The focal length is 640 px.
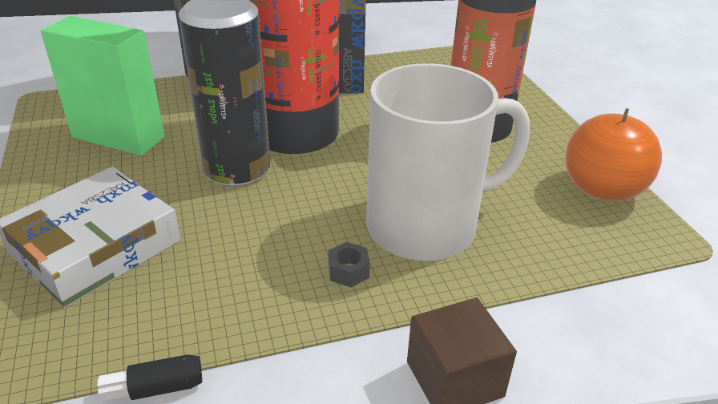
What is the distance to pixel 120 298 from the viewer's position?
40.2 centimetres

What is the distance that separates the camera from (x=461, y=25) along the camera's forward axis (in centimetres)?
50.8

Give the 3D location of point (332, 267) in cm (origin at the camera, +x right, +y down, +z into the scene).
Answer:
(-1.7, 4.1, 40.9)

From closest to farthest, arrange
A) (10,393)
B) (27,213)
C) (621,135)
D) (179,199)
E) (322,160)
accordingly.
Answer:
1. (10,393)
2. (27,213)
3. (621,135)
4. (179,199)
5. (322,160)

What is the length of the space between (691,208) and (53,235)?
0.454 m

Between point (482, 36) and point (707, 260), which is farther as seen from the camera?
point (482, 36)

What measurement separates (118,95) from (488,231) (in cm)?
29.9

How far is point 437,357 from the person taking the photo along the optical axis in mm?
322

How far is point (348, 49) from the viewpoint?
59.1 cm

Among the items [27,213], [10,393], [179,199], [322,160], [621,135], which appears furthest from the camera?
[322,160]

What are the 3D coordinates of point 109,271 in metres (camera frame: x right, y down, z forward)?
(-0.158, 0.044, 0.408)

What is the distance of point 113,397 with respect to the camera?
33.9cm

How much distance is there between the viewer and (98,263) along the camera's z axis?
39.9cm

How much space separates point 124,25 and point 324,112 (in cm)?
35.4

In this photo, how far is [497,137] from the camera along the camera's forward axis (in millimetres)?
553

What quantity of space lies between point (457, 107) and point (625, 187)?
0.135 meters

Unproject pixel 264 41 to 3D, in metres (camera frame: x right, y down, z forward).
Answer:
(-0.070, -0.119, 0.477)

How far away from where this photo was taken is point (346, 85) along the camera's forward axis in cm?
61.4

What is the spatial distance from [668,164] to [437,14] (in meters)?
0.359

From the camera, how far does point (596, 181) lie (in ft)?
1.517

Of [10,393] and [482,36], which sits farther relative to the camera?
[482,36]

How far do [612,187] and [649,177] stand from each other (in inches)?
1.05
